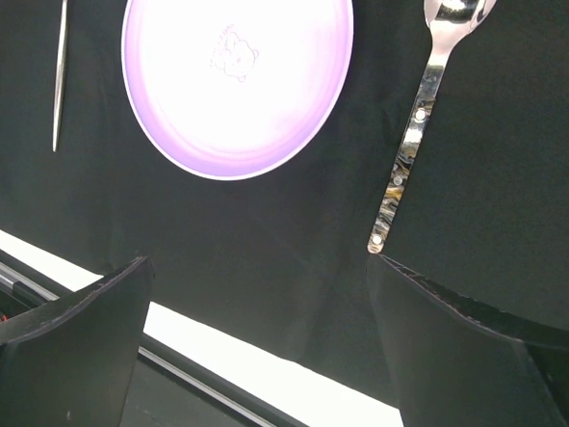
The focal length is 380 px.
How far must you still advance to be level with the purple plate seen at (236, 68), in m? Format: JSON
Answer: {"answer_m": 0.219}
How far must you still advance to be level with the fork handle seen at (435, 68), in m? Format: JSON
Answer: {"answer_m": 0.164}
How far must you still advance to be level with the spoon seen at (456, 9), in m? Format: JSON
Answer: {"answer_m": 0.182}
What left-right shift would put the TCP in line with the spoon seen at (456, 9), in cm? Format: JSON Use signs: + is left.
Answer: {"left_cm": -12.9}
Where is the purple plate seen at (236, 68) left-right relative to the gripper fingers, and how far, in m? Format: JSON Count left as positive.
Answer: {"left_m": 0.021}
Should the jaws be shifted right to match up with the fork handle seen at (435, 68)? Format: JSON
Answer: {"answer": true}
